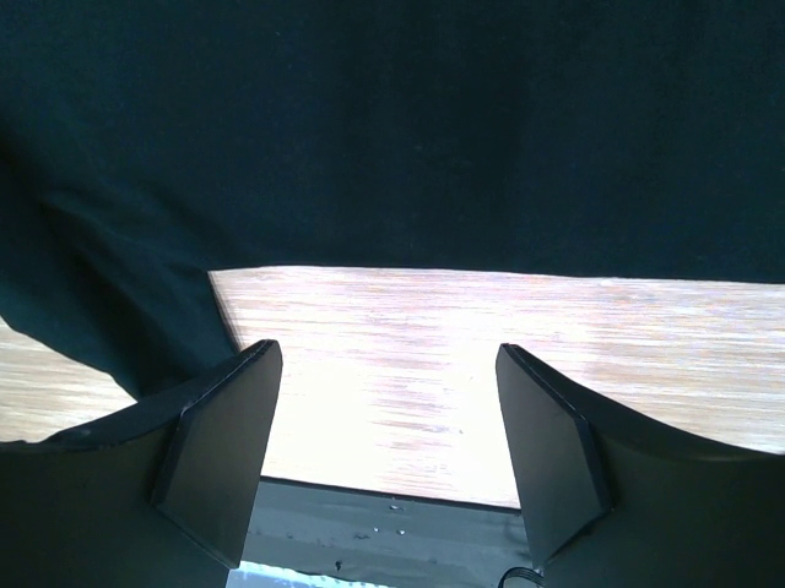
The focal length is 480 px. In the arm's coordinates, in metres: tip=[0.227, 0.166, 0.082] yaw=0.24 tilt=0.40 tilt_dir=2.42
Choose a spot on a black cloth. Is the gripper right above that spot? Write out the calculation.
Black cloth: at (566, 137)
Spot straight below the gripper: (425, 255)
Gap right in the picture ≈ 0.049 m
Gap up in the picture ≈ 0.052 m
Picture right, in the arm's axes = (cos(yaw), sin(yaw)) = (cos(0.24), sin(0.24)) = (0.971, 0.238)
Picture up, in the arm's axes = (-sin(yaw), cos(yaw)) = (-0.238, 0.971)
Move = gap right × picture right + gap up × picture up = 0.049 × (0.971, 0.238) + 0.052 × (-0.238, 0.971) = (0.035, 0.062) m
Goal = tip + move = (0.227, 0.166) + (0.035, 0.062) = (0.262, 0.228) m
Length of the move = √(0.035² + 0.062²) = 0.071 m
Lined up (within 0.02 m)? 0.071 ≥ 0.02, so no
